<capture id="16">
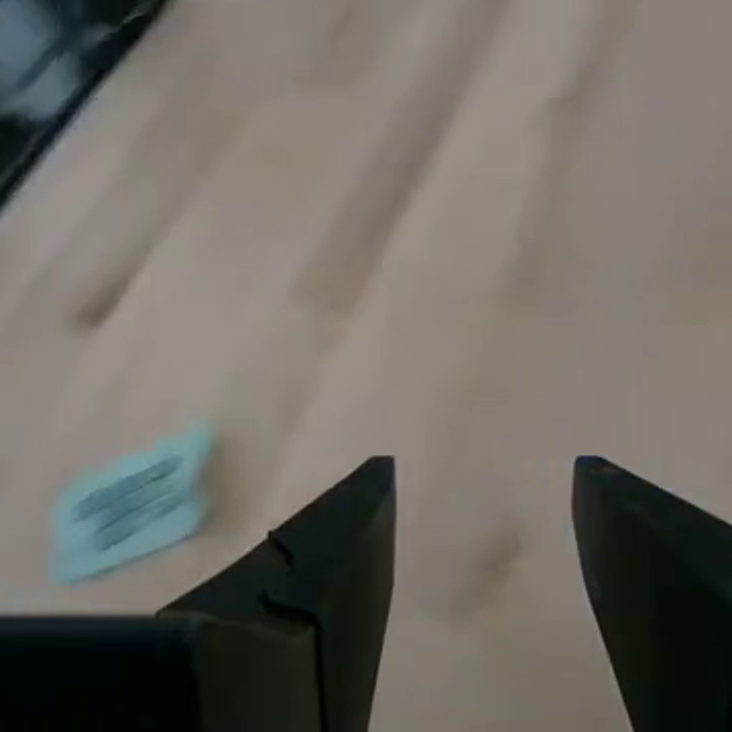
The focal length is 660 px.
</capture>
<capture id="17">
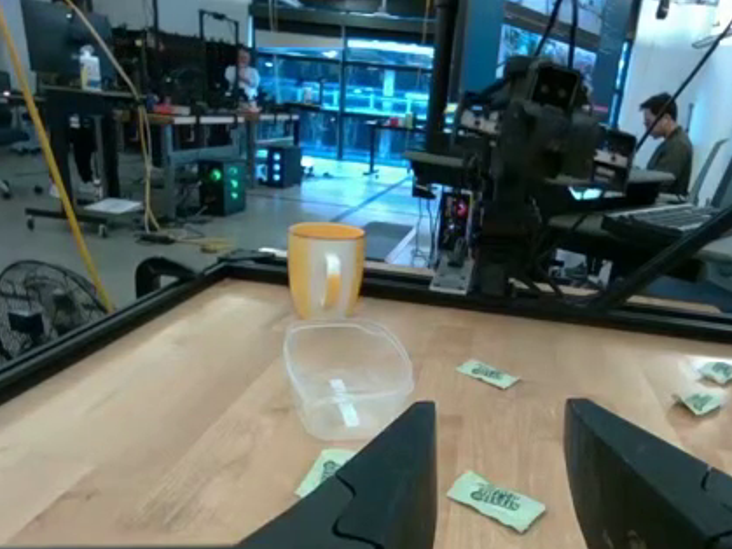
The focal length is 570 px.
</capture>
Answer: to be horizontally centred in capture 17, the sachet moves left.
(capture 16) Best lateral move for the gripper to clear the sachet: right.
